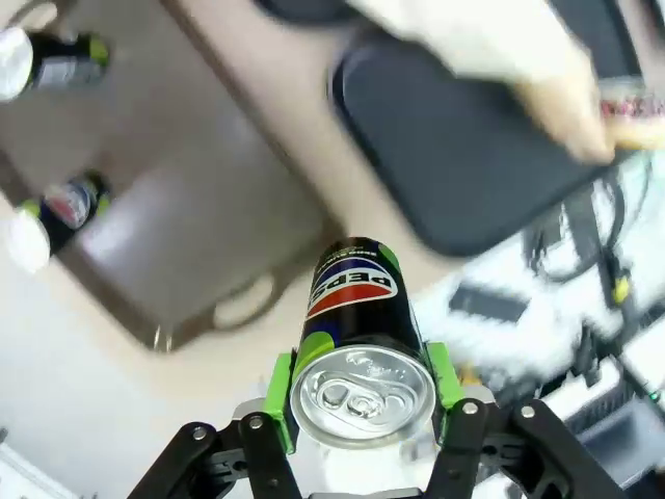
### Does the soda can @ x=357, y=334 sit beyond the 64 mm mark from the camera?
yes

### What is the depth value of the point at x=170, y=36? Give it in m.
0.270 m

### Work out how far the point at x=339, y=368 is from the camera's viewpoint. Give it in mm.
128 mm

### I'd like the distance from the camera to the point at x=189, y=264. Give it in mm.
379 mm

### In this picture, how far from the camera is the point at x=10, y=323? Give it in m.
0.413 m

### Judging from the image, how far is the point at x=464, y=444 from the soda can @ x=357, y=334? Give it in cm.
5.6 cm

